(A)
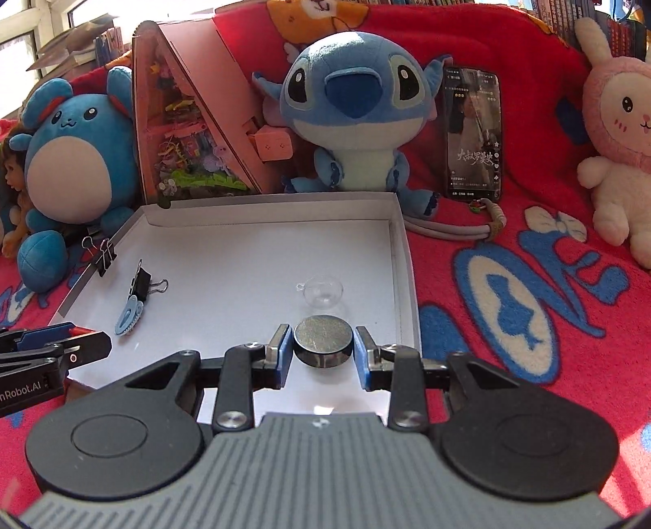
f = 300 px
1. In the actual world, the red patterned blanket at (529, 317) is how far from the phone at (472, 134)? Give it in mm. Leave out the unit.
218
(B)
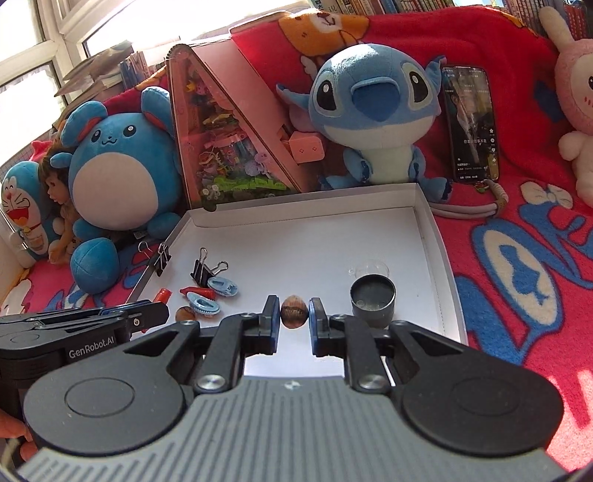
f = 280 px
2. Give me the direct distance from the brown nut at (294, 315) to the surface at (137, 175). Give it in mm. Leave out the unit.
307
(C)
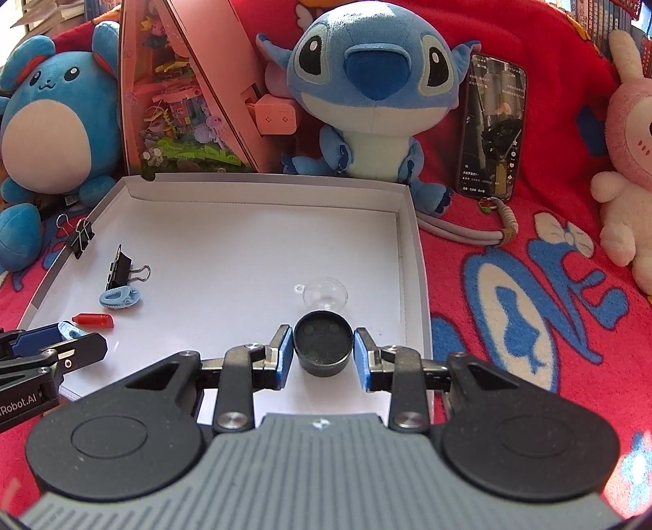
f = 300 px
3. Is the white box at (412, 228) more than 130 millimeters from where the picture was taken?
Yes.
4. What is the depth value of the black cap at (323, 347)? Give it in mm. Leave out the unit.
148
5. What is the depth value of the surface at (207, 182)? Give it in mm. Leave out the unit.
268
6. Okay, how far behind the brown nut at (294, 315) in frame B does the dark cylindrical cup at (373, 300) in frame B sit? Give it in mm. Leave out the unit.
65
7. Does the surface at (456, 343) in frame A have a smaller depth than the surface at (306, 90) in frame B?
Yes.
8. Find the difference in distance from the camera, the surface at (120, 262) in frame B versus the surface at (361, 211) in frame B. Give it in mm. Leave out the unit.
49
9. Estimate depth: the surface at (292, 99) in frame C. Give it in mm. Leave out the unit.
253
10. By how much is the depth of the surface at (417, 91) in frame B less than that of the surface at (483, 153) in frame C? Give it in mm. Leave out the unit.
54
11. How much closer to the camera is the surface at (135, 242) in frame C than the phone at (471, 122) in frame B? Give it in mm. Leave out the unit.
42
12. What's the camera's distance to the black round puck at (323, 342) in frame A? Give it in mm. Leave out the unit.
138
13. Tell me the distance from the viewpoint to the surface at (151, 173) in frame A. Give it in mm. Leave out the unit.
316
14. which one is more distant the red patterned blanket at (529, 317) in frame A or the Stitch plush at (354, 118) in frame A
Stitch plush
